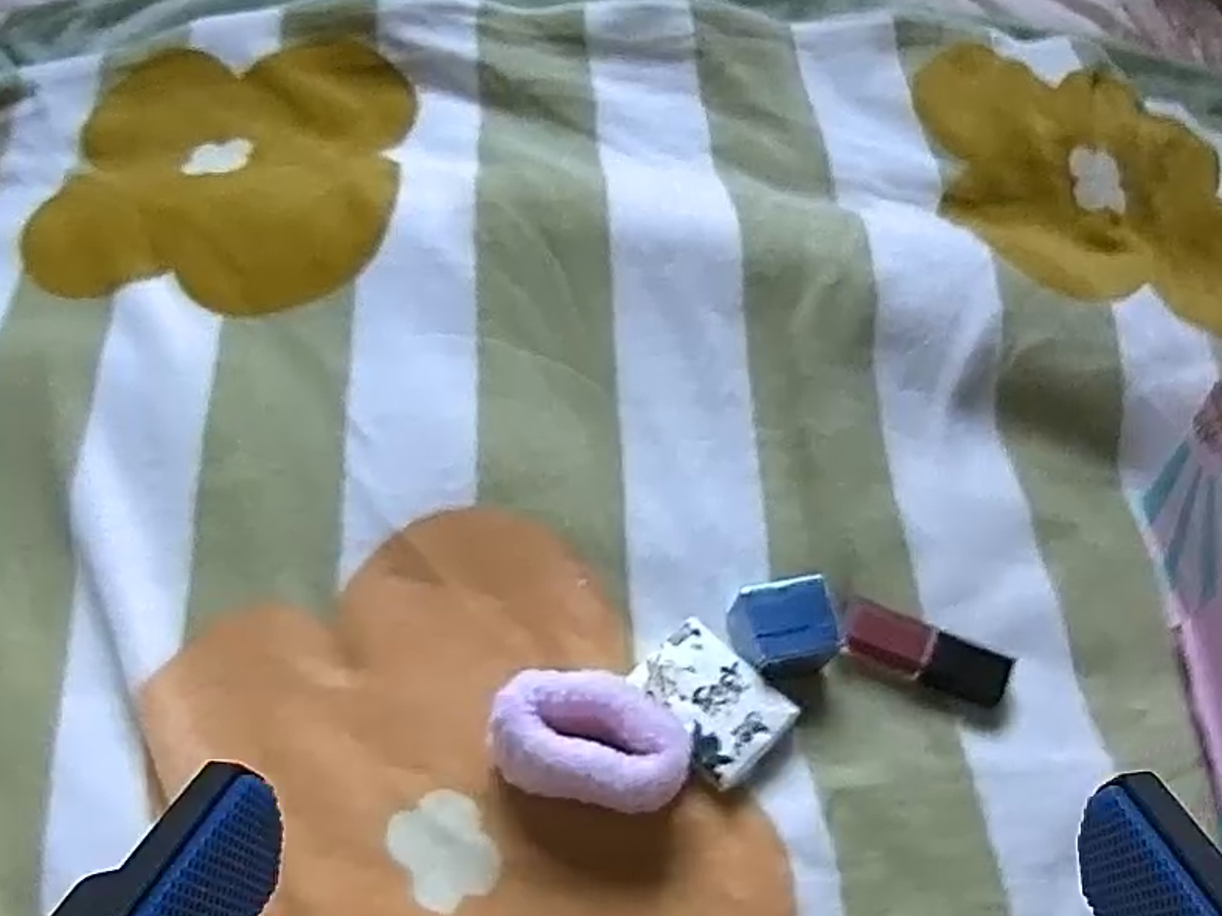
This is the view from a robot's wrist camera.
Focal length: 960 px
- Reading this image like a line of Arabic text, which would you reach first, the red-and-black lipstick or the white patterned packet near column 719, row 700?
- The red-and-black lipstick
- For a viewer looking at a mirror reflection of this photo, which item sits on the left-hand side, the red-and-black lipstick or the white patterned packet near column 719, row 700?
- The red-and-black lipstick
